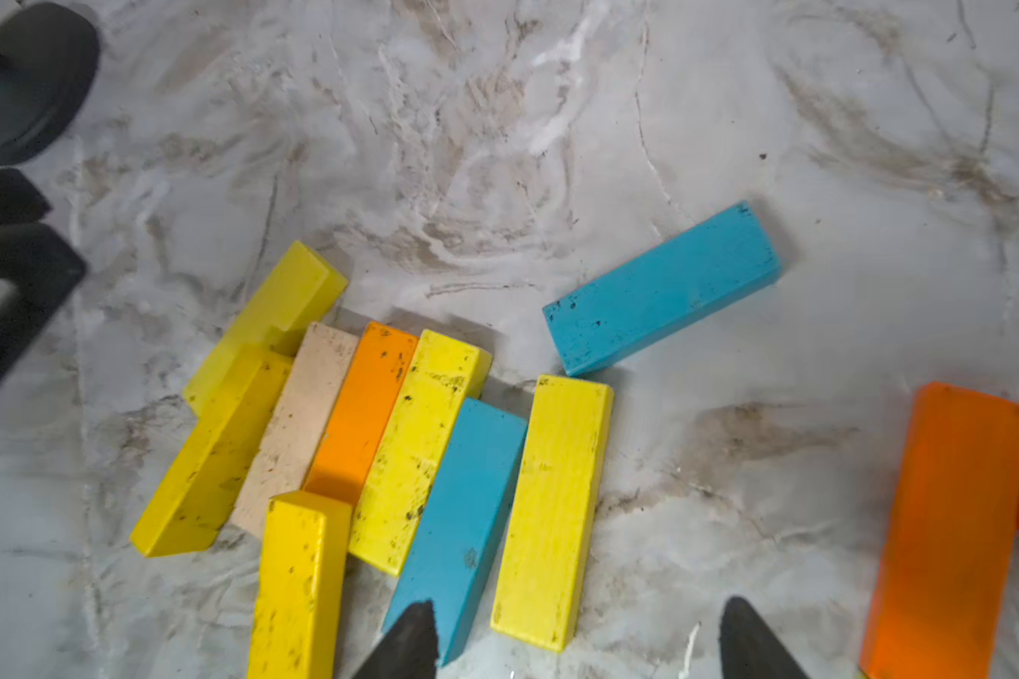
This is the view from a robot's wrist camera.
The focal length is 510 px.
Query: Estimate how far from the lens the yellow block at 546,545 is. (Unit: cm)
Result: about 18.7 cm
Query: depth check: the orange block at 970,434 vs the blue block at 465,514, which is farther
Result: the blue block
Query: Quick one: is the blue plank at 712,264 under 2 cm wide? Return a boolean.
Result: false
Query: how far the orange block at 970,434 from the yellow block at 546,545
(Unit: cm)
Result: about 14.5 cm
